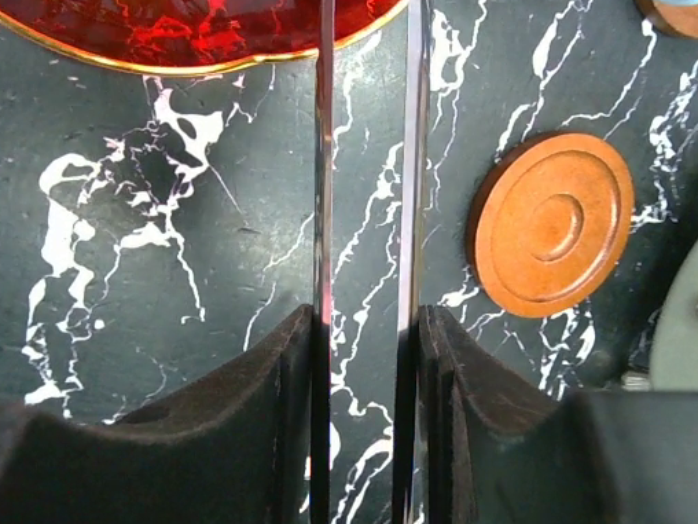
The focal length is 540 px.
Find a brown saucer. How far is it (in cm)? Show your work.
Location: (551, 211)
Opposite edges: (485, 287), (618, 154)
Size in the image = √((618 − 485)² + (287 − 154)²) = 188 px
Actual size ≈ 10.7 cm
Distance = focal length × actual size / size in the image = 540 × 10.7 / 188 = 30.7 cm
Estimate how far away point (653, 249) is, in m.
0.360
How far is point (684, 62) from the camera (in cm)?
31.5
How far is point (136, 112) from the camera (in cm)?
21.3
